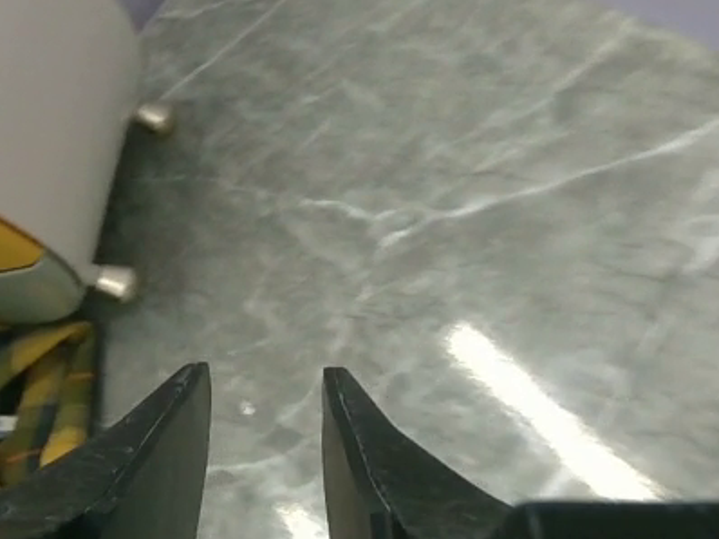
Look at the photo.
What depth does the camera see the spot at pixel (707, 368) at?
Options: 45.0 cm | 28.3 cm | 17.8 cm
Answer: 28.3 cm
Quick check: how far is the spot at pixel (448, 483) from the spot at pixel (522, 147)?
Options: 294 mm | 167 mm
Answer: 294 mm
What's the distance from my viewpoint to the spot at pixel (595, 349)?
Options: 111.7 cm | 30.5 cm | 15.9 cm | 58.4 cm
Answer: 30.5 cm
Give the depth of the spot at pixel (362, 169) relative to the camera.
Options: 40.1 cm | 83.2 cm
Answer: 40.1 cm
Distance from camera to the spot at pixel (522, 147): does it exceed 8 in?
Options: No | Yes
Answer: Yes
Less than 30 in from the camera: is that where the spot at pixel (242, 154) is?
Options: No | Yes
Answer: Yes
